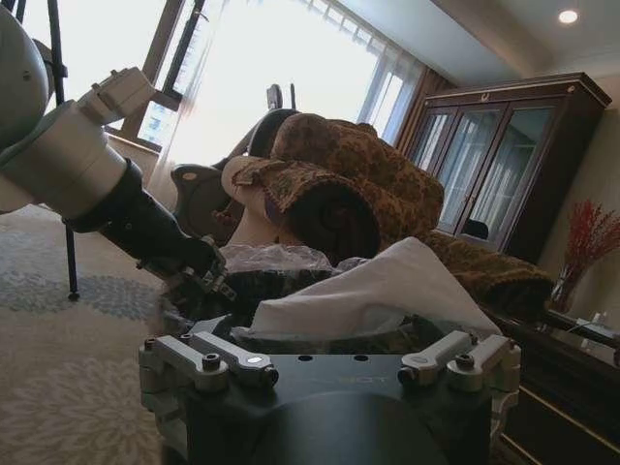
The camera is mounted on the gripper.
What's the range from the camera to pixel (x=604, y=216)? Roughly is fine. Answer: 97 inches
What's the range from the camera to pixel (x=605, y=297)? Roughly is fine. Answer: 93 inches
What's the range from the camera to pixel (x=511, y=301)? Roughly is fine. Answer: 57 inches
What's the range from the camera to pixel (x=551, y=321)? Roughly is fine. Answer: 65 inches
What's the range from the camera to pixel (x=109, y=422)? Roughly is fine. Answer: 30 inches
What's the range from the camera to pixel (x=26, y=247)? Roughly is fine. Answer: 58 inches
